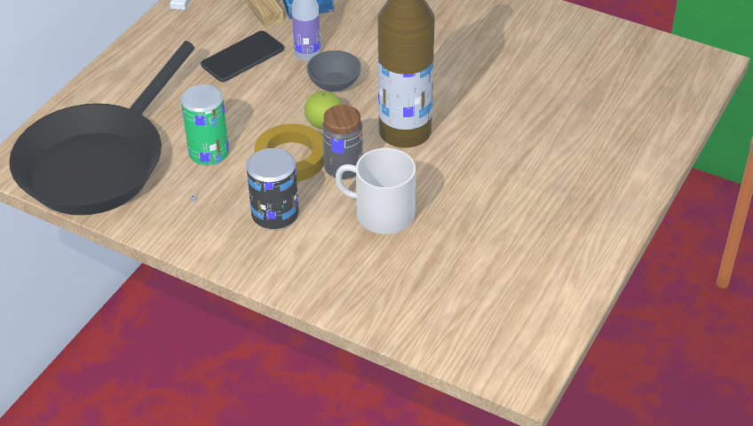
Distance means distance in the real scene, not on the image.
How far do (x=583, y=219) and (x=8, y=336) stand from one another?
1357mm

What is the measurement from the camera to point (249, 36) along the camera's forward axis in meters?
2.42

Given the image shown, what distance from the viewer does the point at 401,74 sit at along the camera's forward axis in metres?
2.12

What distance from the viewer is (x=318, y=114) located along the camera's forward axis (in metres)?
2.22

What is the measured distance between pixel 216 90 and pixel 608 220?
2.127ft

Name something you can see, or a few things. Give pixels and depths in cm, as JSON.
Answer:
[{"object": "can", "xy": [273, 188], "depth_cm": 203.0}, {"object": "pan", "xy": [92, 151], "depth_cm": 222.1}]

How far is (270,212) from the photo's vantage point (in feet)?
6.78

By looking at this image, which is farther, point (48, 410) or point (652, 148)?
point (48, 410)

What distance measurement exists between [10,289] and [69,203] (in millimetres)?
749

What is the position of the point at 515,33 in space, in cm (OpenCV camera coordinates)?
(25.0, -32.3, 243.9)

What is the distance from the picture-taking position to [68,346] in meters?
3.08

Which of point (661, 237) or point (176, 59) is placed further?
point (661, 237)

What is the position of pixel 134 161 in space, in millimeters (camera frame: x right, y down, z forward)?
(-393, -83, 2202)

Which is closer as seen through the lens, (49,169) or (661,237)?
(49,169)

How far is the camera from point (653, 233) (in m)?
2.11

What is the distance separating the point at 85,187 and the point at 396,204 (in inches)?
19.94

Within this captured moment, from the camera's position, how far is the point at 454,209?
2126 mm

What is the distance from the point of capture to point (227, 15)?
2.48m
